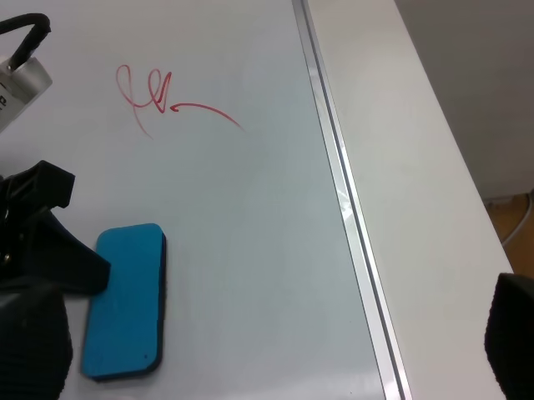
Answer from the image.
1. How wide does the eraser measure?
approx. 5.6 cm
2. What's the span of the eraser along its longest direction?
approx. 12.5 cm
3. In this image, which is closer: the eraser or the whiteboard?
the eraser
